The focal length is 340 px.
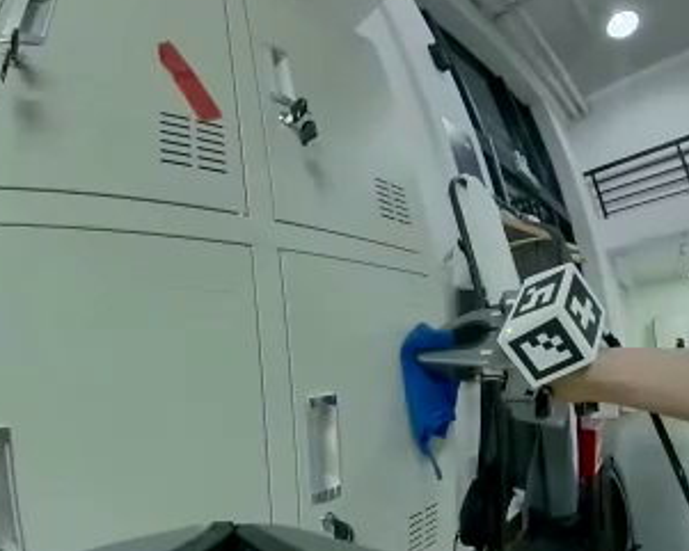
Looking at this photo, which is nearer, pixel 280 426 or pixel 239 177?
pixel 280 426

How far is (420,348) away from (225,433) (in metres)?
0.267

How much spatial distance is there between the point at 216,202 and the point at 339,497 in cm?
31.1

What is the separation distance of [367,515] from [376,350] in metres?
0.184

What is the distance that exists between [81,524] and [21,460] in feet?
0.205

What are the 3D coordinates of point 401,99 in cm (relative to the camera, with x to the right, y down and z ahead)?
(28.7, -80.5, 163.9)

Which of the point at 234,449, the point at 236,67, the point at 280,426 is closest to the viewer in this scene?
the point at 234,449

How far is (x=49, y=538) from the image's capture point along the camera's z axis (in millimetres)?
124

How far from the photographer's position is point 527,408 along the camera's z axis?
0.379 meters

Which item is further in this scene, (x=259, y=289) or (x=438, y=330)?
(x=438, y=330)

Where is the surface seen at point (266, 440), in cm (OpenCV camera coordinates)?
(-6.1, 14.0, 26.8)

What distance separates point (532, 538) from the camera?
4.853 ft

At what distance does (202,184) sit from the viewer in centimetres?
29.6

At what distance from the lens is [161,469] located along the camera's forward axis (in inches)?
7.74

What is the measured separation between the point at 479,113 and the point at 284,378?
3.602m

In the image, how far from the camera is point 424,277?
1.661ft

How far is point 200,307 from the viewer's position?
10.21 inches

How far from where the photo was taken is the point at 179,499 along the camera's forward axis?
19.9 cm

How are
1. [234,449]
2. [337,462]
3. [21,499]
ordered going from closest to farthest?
[21,499], [234,449], [337,462]

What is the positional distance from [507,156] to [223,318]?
11.840 ft

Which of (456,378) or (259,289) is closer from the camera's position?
(259,289)

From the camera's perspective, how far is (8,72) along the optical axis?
0.644 feet

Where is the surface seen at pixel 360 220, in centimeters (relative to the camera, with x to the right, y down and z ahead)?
(2.0, -6.6, 43.8)
